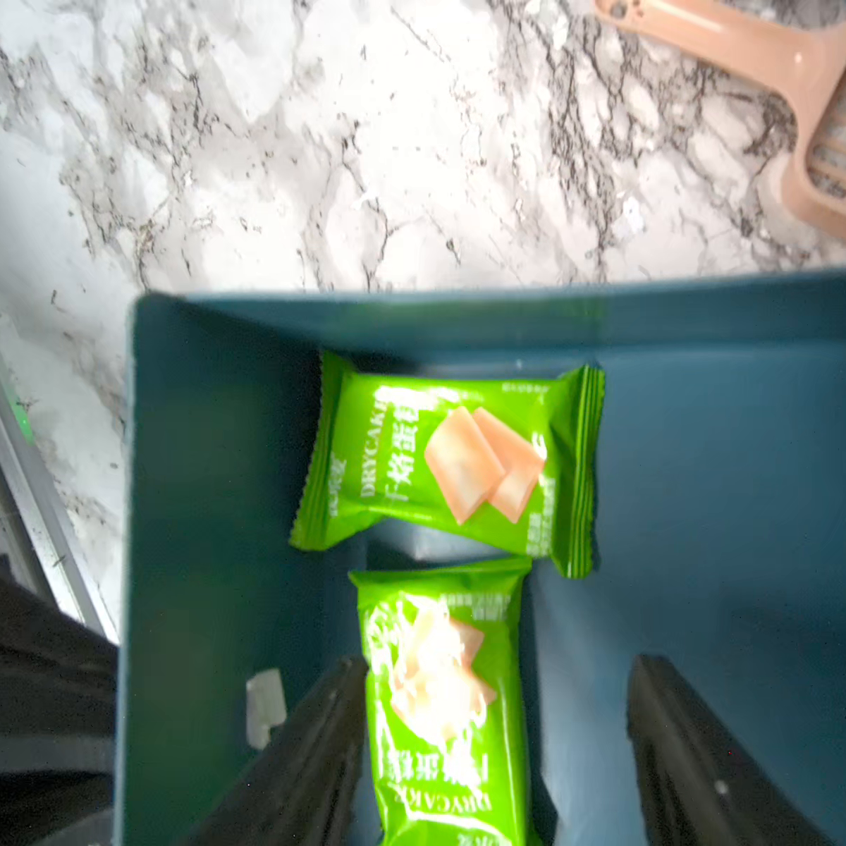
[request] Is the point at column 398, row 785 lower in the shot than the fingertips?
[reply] Yes
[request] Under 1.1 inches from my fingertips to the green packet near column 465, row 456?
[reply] No
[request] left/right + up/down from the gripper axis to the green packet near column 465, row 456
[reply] Left: 0.3 inches, up: 0.9 inches
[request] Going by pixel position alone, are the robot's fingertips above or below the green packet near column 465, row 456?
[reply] Below
